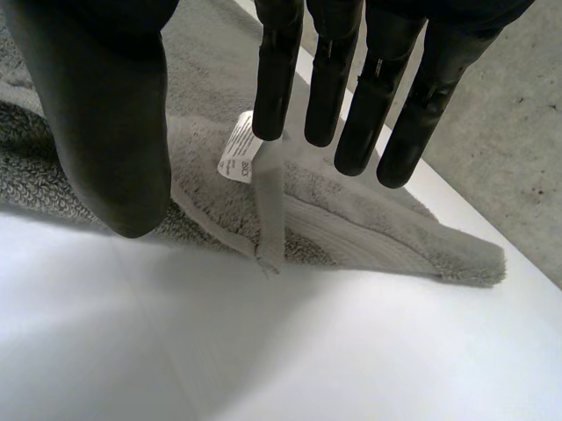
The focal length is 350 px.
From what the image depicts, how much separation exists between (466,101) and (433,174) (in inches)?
4.81

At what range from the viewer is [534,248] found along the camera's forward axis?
0.498 metres

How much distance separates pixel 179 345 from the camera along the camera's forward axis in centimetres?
22.9

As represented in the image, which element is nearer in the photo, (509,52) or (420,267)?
(420,267)

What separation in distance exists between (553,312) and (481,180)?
206mm

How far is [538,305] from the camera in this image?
1.385 feet

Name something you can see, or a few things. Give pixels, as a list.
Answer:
- towel (351,220)

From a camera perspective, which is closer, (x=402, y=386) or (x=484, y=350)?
(x=402, y=386)

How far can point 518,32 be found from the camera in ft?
1.588

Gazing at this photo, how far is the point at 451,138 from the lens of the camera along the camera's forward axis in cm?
55.6

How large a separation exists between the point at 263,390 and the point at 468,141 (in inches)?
19.41

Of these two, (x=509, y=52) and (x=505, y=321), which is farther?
(x=509, y=52)

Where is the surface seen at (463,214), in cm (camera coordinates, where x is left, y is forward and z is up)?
(-27.3, 50.8, -1.0)

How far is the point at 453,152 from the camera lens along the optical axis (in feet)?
1.823

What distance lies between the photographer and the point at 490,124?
0.518m

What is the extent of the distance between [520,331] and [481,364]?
0.092m

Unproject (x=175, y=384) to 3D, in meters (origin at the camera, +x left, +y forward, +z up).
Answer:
(0.064, 0.213, -0.110)

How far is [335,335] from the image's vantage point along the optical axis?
274 millimetres
